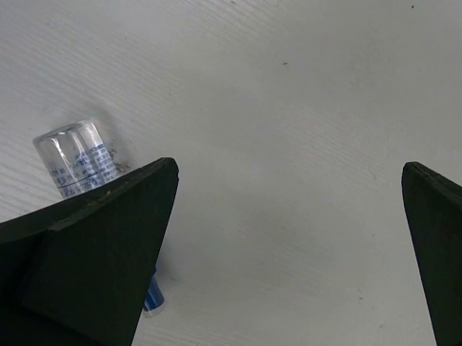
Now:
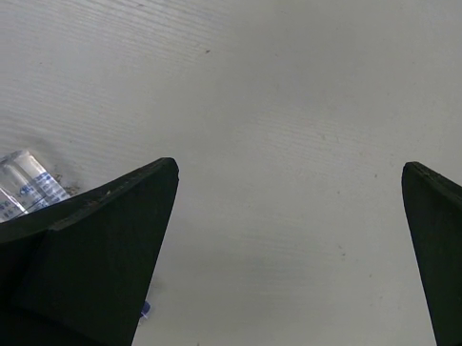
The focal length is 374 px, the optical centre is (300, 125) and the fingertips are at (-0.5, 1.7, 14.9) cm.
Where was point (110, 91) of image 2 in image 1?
[182, 80]
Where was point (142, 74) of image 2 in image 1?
[216, 71]
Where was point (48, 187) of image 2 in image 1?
[101, 159]
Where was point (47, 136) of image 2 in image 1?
[112, 110]
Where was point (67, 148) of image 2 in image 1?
[127, 126]
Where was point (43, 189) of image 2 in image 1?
[96, 161]
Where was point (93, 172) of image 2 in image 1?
[144, 154]
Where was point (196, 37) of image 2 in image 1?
[278, 47]
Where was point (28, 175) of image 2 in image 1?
[85, 144]
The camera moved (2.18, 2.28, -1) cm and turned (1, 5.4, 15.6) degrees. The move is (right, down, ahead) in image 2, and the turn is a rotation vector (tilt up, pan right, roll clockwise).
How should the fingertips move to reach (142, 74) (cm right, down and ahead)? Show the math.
Match in image 1: (216, 71)
Lens distortion: small
With the camera's turn undone = (216, 71) rotated by (-1, -5.4, -15.6) degrees = (168, 106)
Parallax in y = 106 − 74 = 32 px
Pixels from centre = 106 − 125 = -19 px
Depth = (focal length × move down − pixels from centre × move ahead) ÷ parallax = (374 × 2.28 − (-19) × (-1)) ÷ 32 = (852.72 − 19) ÷ 32 = 833.72 ÷ 32 = 26.1 cm
Right of the camera = (x − centre x) × depth ÷ focal length = (142 − 300) × 26.1 ÷ 374 = -11.0 cm
Down from the camera = (y − centre y) × depth ÷ focal length = (74 − 125) × 26.1 ÷ 374 = -3.6 cm
Offset = (right, down, depth) − fingertips = (-11.0, -3.6, 26.1) − (-0.5, 1.7, 14.9) = (-10.5, -5.3, 11.2) cm
Would closing now pinch that exact spot? no
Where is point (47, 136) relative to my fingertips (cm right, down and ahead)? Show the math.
Match in image 1: (112, 110)
Lens distortion: small
With the camera's turn undone = (112, 110) rotated by (-1, -5.4, -15.6) degrees = (70, 175)
Parallax in y = 175 − 136 = 39 px
Pixels from centre = 175 − 125 = 50 px
Depth = (focal length × move down − pixels from centre × move ahead) ÷ parallax = (374 × 2.28 − 50 × (-1)) ÷ 39 = (852.72 − (-50)) ÷ 39 = 902.72 ÷ 39 = 23.1 cm
Right of the camera ≈ -15.9 cm
Down from the camera ≈ 0.7 cm
Offset = (right, down, depth) − fingertips = (-15.9, 0.7, 23.1) − (-0.5, 1.7, 14.9) = (-15.4, -1.0, 8.2) cm
Would closing now pinch that exact spot? no
